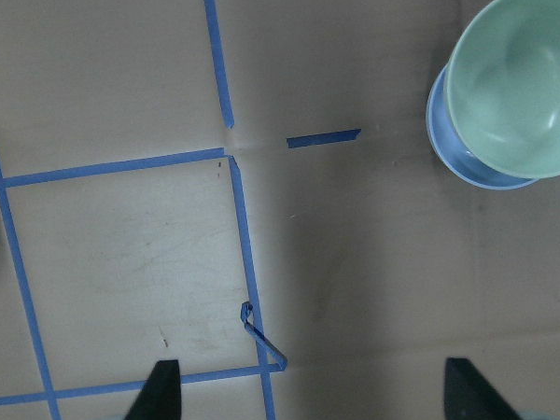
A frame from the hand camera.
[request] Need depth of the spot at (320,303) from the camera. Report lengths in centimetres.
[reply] approx. 46.0 cm
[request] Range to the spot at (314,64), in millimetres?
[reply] approx. 416 mm
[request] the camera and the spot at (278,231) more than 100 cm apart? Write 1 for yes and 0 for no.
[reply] 0
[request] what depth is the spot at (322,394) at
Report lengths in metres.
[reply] approx. 0.479 m
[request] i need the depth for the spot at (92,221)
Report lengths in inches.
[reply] approx. 17.5 in
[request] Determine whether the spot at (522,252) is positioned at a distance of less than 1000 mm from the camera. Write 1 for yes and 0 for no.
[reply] 1
